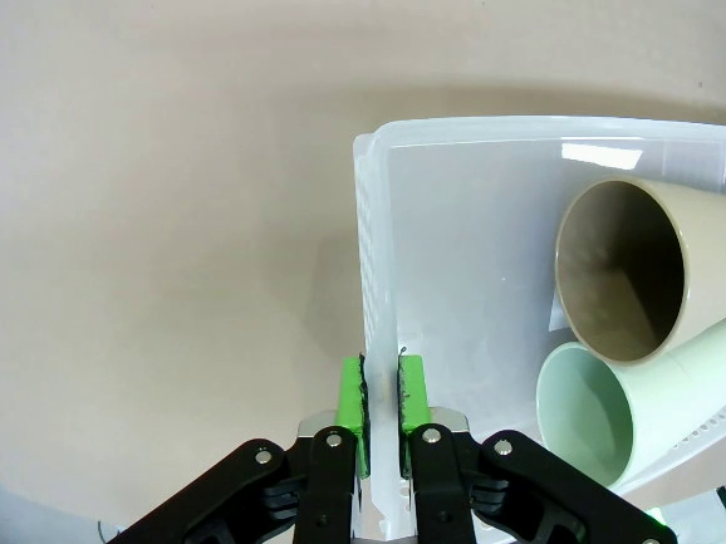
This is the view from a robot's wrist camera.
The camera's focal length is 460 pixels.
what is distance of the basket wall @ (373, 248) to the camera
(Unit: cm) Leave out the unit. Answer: 15.4
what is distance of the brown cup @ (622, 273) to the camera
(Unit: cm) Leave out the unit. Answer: 22.8
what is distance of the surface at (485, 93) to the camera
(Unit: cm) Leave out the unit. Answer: 22.8
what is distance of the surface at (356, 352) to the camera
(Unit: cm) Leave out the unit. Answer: 28.9
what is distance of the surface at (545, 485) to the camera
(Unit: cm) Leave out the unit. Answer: 8.8
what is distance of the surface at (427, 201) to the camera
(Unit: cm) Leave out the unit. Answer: 21.3
